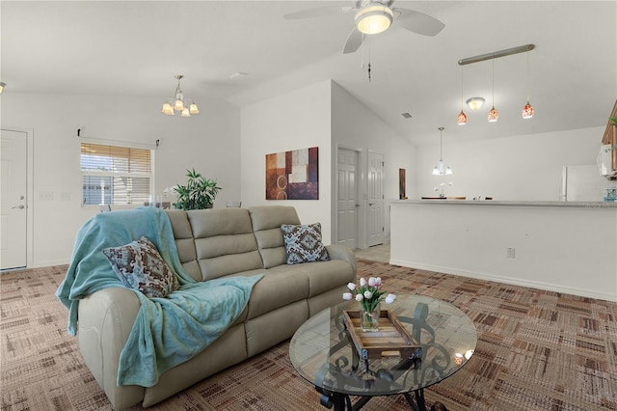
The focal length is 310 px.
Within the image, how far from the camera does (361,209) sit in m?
6.54

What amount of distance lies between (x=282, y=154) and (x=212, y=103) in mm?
1922

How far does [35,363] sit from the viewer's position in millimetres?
2086

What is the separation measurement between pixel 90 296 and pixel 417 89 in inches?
216

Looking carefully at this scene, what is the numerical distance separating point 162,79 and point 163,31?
1.59m

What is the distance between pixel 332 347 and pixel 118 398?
1.08 meters

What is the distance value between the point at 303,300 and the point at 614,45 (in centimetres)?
477

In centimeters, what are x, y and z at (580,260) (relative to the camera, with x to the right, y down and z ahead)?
(303, 62, 350)

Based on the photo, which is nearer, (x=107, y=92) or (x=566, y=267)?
(x=566, y=267)

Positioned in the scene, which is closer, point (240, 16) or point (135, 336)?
point (135, 336)

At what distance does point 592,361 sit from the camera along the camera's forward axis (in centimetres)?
210

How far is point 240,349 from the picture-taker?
2035 millimetres

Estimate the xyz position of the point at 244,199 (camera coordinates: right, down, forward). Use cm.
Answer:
(-143, -14, 703)

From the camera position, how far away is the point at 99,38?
3270 millimetres

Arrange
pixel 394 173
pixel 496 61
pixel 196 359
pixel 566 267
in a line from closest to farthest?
pixel 196 359 < pixel 566 267 < pixel 496 61 < pixel 394 173

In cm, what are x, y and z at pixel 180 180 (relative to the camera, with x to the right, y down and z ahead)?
(-250, -48, 616)

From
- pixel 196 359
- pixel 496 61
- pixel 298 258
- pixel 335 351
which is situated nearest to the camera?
pixel 335 351

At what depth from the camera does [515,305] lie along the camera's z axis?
3172 millimetres

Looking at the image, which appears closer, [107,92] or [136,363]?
[136,363]

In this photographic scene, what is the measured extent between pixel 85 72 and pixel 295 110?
3254 mm

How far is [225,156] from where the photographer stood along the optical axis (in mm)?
6832

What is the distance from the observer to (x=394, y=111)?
6523mm

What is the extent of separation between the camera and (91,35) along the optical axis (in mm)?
3182
